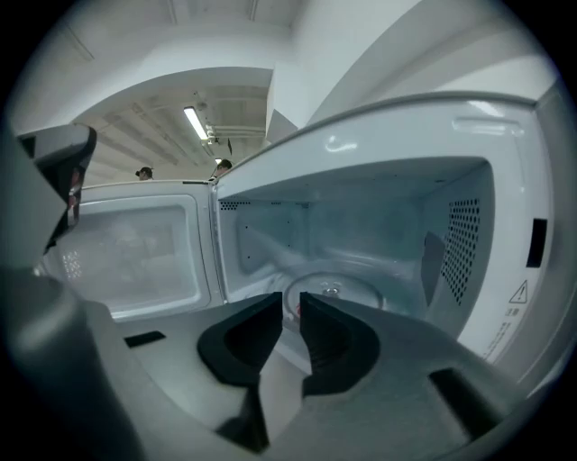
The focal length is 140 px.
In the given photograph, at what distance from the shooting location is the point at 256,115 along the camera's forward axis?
2.470 m

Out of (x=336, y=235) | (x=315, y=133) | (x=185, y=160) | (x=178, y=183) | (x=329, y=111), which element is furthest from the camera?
(x=185, y=160)

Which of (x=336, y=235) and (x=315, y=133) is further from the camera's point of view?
(x=336, y=235)

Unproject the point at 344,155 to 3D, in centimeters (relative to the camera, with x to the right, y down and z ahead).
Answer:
(3.1, -4.1, 6.9)

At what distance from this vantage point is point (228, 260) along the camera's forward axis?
22.4 centimetres

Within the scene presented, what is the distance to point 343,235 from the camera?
0.369 metres

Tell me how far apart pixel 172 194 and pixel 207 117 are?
3556 millimetres

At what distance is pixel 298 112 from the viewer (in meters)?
0.710

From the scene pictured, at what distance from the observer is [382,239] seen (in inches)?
11.66

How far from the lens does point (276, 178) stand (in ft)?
0.353

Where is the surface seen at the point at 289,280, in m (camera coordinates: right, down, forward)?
(0.001, 0.116, 0.280)

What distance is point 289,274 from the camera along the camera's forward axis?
12.22 inches

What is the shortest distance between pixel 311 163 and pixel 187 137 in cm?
519.5

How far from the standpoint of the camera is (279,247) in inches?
13.36

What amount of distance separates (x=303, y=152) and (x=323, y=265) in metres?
0.326

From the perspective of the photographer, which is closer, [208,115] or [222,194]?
[222,194]

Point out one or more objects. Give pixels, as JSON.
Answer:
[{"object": "round glass plate", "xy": [337, 290]}]

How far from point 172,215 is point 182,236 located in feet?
0.115
